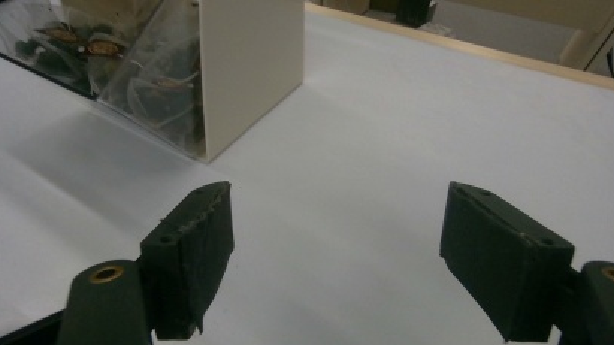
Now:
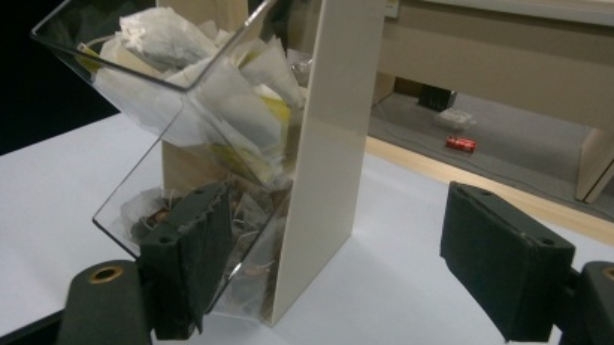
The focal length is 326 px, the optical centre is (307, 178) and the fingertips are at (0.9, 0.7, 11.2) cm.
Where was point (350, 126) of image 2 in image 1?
out of view
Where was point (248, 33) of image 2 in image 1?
out of view
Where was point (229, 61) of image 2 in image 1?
out of view
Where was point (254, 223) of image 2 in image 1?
[161, 39]
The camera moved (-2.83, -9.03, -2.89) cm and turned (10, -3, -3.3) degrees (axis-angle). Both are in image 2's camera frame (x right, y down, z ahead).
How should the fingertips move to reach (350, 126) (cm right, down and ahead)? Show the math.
Match in image 1: out of view, so can't triangulate
Depth by eye ~ 22.7 cm
Right of the camera = (x - centre x) * depth / focal length = (350 - 307) * 22.7 / 326 = 3.0 cm
Down from the camera = (y - centre y) * depth / focal length = (126 - 178) * 22.7 / 326 = -3.6 cm
From the fingertips = (right, down, depth) - fingertips = (3.0, -3.6, 22.7) - (0.9, 0.7, 11.2) = (2.1, -4.3, 11.5) cm
Would the fingertips close on that exact spot? no
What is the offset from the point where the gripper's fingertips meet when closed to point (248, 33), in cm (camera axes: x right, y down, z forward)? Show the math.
Match in image 1: out of view, so can't triangulate
Depth by eye ~ 12.4 cm
Right of the camera = (x - centre x) * depth / focal length = (248 - 307) * 12.4 / 326 = -2.2 cm
Down from the camera = (y - centre y) * depth / focal length = (33 - 178) * 12.4 / 326 = -5.5 cm
From the fingertips = (right, down, depth) - fingertips = (-2.2, -5.5, 12.4) - (0.9, 0.7, 11.2) = (-3.1, -6.2, 1.2) cm
Would the fingertips close on that exact spot? no
